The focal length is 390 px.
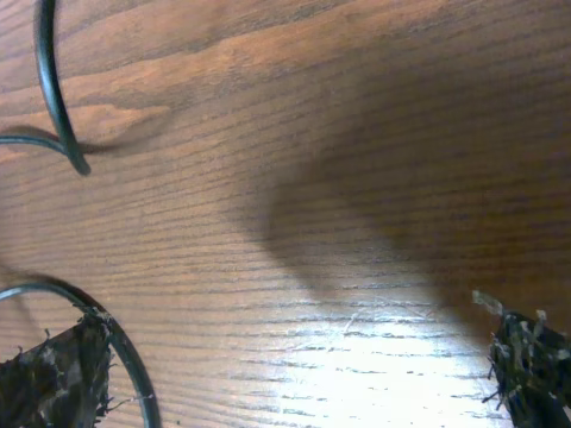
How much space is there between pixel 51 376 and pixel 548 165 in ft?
0.415

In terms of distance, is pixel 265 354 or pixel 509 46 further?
pixel 265 354

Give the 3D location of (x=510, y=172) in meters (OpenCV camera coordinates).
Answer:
(0.062, -0.011, 0.105)

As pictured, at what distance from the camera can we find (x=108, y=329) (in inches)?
6.92

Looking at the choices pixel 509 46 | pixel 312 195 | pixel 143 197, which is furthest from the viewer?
pixel 143 197

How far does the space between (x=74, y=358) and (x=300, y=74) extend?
0.348ft

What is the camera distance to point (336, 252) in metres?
0.128

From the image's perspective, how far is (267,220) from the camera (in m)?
0.139

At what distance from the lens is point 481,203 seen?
4.26 inches

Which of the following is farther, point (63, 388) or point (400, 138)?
point (400, 138)

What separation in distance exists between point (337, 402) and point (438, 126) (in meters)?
0.094

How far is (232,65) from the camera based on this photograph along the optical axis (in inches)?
5.71

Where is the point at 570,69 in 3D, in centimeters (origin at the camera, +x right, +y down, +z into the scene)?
(7.4, -3.8, 9.8)

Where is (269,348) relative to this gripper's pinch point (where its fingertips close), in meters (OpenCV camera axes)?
(-0.007, 0.014, 0.045)

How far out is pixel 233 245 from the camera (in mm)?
146

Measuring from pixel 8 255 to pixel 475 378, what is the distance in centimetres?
23.2

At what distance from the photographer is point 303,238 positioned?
0.436ft

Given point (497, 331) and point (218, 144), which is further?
point (218, 144)

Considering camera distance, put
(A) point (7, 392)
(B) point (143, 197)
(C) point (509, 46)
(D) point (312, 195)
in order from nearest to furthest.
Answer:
(A) point (7, 392) < (C) point (509, 46) < (D) point (312, 195) < (B) point (143, 197)

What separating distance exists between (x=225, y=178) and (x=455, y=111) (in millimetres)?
82

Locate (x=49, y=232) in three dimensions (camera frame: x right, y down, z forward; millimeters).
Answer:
(-119, 9, 196)

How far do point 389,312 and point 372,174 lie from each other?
1.72 inches

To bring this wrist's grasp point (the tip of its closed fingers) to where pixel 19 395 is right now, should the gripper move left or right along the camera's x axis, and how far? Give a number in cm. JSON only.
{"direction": "left", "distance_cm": 4.9}

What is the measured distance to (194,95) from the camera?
153 mm

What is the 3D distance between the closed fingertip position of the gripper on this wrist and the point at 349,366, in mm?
40

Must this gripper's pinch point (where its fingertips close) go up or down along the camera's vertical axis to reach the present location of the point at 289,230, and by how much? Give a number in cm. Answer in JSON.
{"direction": "up", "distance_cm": 2.9}

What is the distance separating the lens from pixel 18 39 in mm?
206
